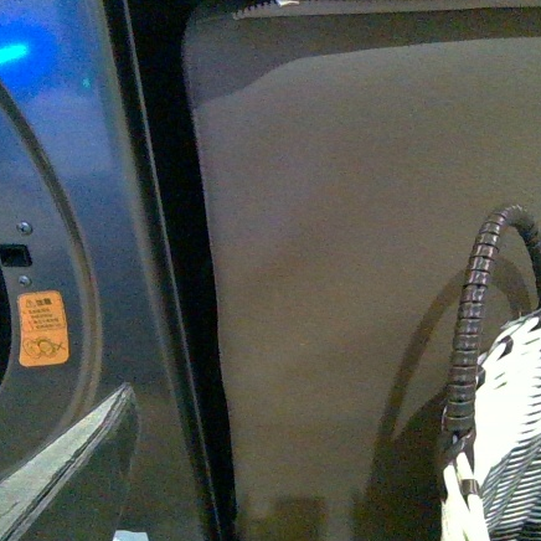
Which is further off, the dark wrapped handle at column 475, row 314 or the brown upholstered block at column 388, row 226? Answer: the brown upholstered block
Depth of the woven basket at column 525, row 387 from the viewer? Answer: about 29.2 cm
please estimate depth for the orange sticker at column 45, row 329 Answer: about 32.6 cm
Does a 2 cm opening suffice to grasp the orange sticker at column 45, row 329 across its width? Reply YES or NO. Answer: NO
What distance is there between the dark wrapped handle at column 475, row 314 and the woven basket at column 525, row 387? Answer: about 13.0 cm
